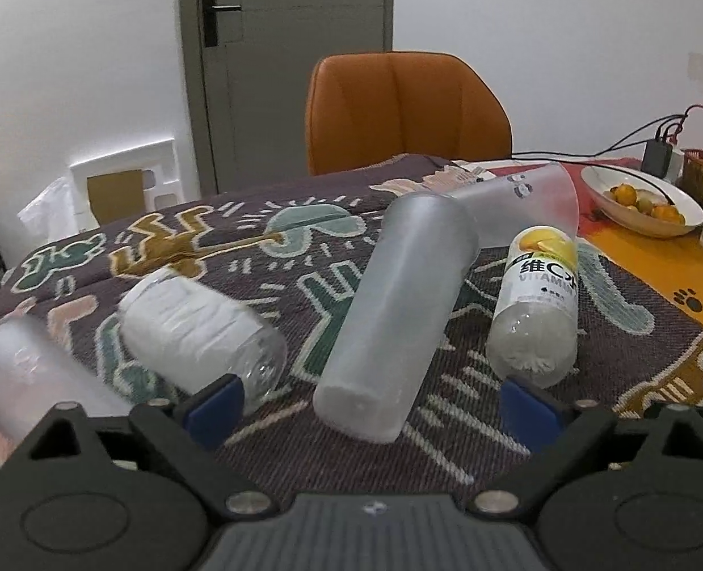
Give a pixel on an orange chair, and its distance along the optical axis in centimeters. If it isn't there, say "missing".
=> x=405, y=113, 83.5 cm
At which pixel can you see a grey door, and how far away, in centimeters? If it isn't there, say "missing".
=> x=286, y=35, 143.9 cm
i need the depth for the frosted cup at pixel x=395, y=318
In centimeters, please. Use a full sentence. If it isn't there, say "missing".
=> The frosted cup at pixel x=395, y=318 lies at roughly 24.9 cm from the camera.
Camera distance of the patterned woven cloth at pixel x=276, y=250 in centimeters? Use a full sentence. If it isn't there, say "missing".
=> Seen from the camera, the patterned woven cloth at pixel x=276, y=250 lies at a depth of 40.8 cm.
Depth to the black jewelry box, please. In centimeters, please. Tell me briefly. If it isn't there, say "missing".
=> missing
